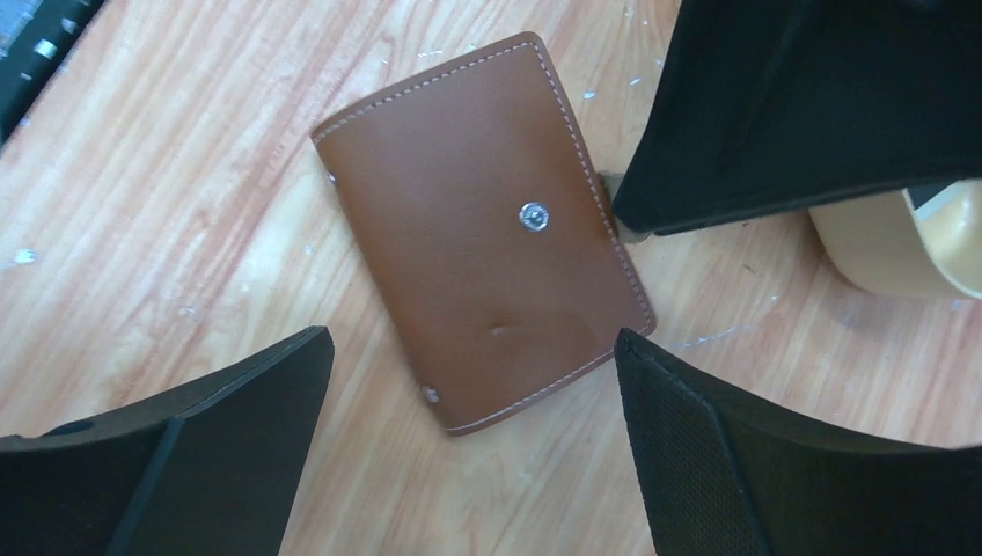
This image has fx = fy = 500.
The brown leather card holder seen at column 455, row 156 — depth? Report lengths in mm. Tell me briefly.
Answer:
Roughly 153 mm.
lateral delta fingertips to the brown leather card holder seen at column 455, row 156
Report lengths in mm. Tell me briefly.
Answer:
Probably 4 mm to the left.
